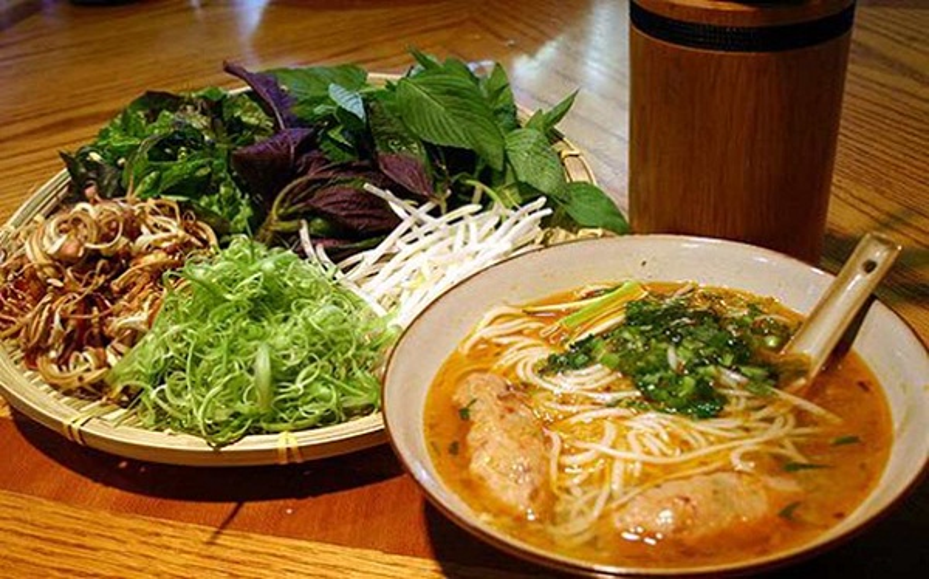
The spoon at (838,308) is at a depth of 54 centimetres.
